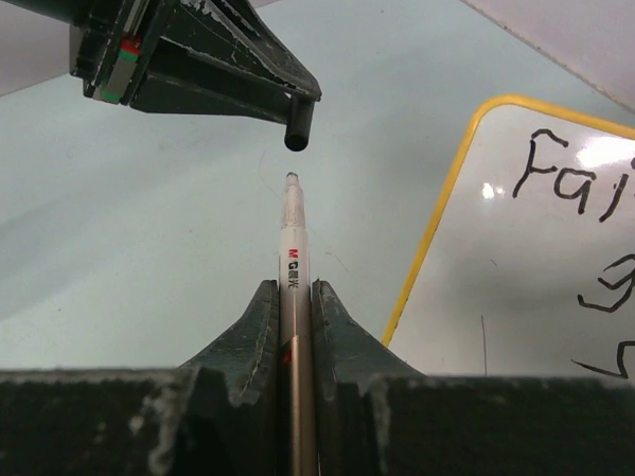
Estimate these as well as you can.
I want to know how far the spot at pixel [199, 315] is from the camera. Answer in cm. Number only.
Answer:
36.4
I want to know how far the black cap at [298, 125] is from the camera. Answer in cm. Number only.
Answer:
21.7
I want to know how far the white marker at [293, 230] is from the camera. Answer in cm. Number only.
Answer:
15.4
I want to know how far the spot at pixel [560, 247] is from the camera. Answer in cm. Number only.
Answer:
26.6
